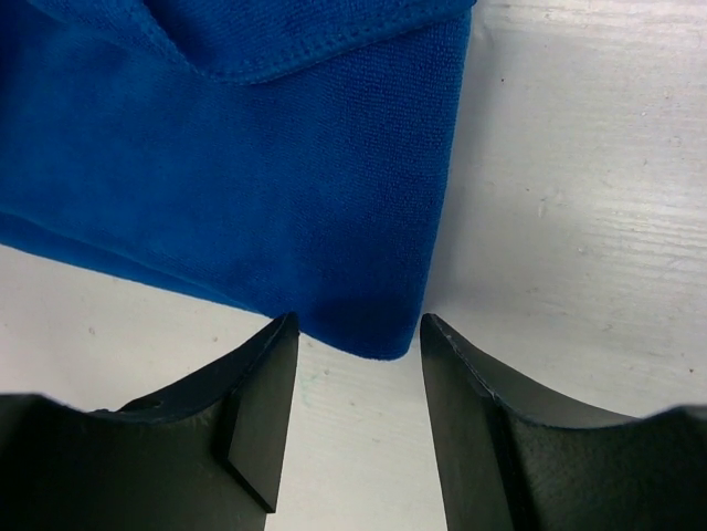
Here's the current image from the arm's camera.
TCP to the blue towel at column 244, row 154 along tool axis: 54 mm
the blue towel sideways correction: 42 mm to the left
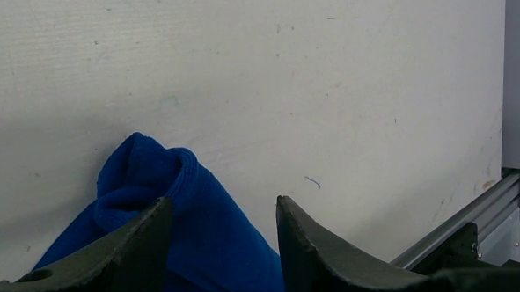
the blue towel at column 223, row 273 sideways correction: 4 mm to the left
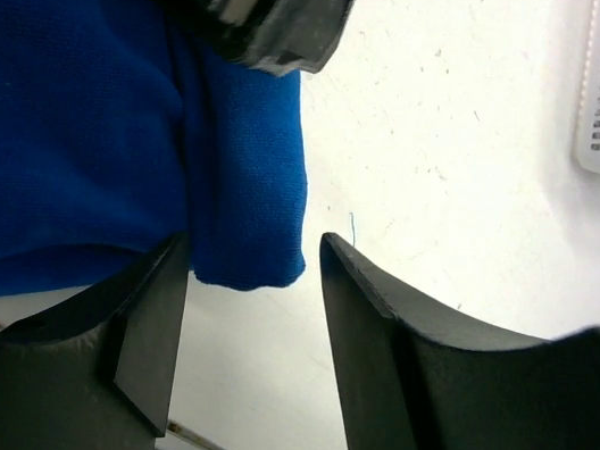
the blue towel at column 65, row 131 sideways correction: 64 mm to the left
